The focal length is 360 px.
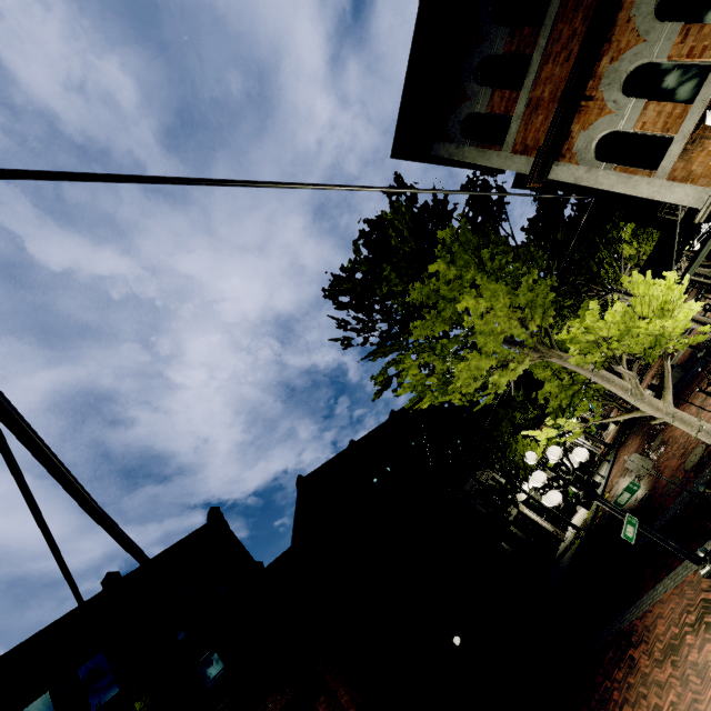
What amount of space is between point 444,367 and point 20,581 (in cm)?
11598

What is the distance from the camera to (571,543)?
19938 millimetres

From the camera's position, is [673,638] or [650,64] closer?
[650,64]

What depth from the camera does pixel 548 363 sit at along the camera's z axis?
8.80 m

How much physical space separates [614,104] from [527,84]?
165 centimetres

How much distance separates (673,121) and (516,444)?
19.1 m

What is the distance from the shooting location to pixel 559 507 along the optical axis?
25172 mm

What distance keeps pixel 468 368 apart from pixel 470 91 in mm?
5988

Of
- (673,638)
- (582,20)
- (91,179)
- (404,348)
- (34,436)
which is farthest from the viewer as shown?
(404,348)

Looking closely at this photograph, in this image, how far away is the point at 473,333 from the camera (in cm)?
812

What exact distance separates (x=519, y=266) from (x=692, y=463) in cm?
977

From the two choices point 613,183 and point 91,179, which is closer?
point 91,179

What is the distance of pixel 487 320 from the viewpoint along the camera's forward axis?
729 centimetres

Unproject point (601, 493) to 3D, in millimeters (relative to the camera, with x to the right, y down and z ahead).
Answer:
(14244, 8006, 20578)

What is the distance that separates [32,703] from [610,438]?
125 ft

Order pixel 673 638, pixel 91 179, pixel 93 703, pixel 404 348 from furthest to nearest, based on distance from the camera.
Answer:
pixel 93 703 > pixel 404 348 > pixel 673 638 > pixel 91 179

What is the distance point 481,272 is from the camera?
24.8ft

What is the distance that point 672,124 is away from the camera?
5871 millimetres

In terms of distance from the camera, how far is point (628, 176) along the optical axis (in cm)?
630

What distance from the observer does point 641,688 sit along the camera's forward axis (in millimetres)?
7133

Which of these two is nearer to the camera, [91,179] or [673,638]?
[91,179]

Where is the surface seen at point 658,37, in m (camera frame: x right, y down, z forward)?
(4.84, -5.09, 5.68)

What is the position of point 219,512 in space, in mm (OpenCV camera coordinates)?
(-7513, 8678, 19625)
